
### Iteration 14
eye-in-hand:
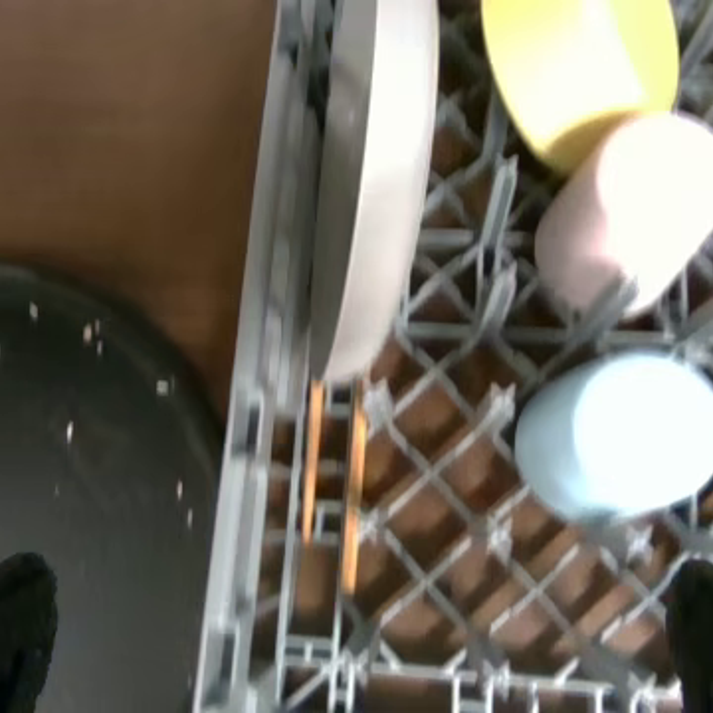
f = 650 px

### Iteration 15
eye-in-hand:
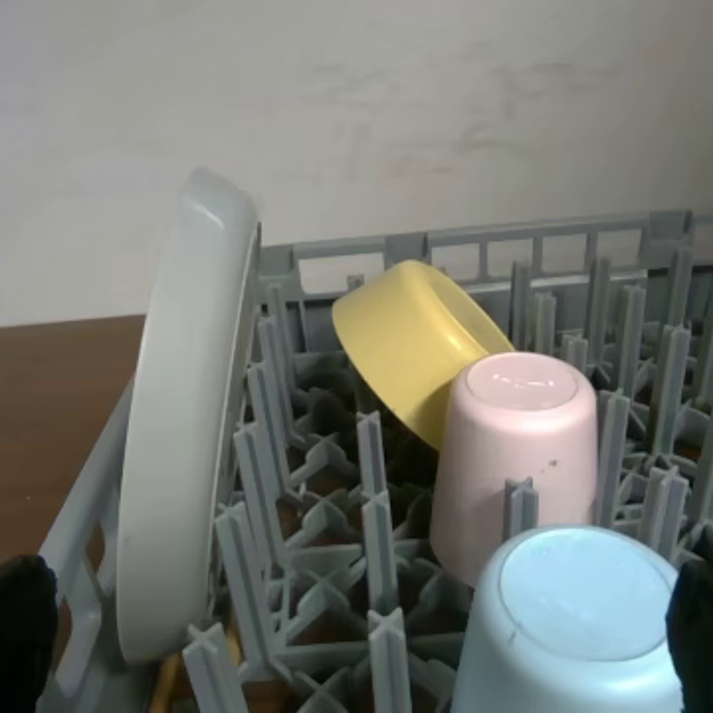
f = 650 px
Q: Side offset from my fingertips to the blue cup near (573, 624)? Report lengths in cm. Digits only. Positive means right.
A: 5.4
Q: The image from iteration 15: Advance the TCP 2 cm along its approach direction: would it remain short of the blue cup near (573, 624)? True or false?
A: true
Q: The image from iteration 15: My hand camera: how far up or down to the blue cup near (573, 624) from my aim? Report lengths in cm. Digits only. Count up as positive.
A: -5.8
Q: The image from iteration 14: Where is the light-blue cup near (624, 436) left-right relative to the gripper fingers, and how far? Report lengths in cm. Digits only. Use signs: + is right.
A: 9.9
